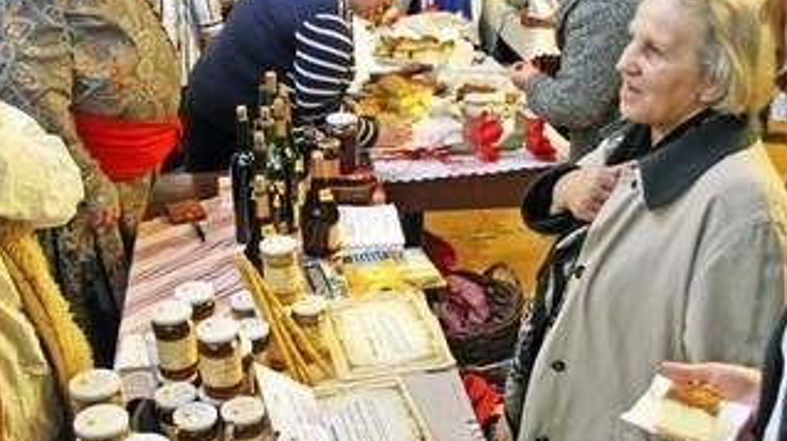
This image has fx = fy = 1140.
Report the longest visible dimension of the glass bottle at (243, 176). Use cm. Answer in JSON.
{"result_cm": 26}

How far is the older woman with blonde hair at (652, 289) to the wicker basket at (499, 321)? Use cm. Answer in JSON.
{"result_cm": 96}

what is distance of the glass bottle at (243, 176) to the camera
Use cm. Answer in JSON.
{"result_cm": 214}

